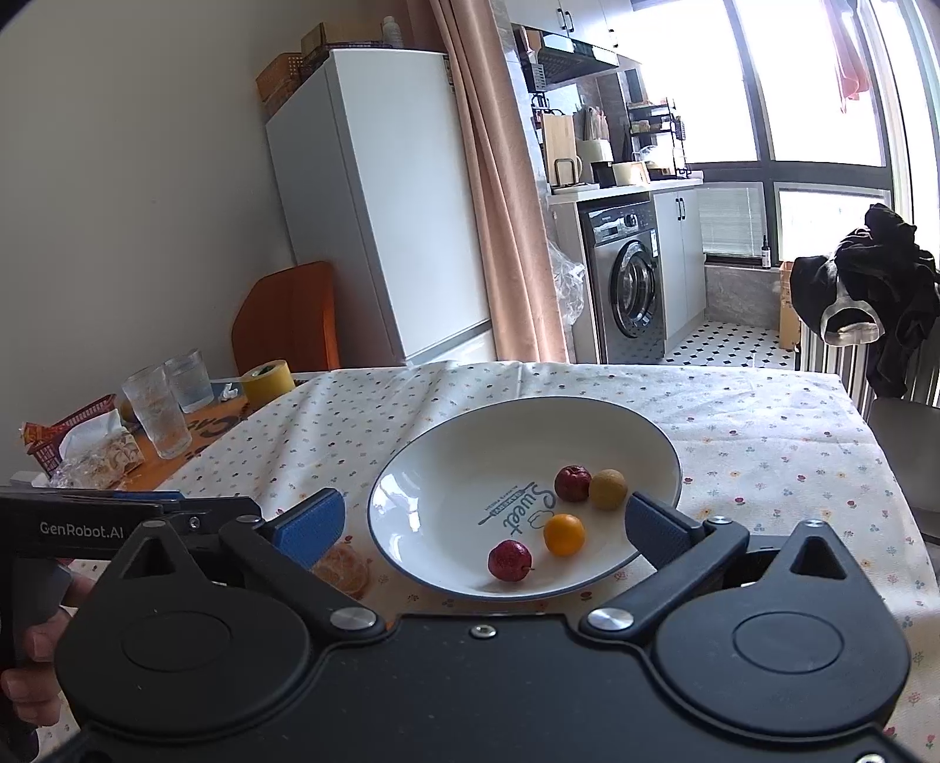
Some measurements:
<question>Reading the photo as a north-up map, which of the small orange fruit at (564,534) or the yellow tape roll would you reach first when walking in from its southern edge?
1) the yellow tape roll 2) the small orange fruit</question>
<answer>2) the small orange fruit</answer>
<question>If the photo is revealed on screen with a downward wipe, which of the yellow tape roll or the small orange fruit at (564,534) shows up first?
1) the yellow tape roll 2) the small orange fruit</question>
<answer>1) the yellow tape roll</answer>
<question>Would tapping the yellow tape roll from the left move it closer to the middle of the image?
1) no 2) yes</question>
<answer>2) yes</answer>
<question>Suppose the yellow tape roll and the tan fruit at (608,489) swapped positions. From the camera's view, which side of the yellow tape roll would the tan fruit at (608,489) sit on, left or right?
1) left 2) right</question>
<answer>1) left</answer>
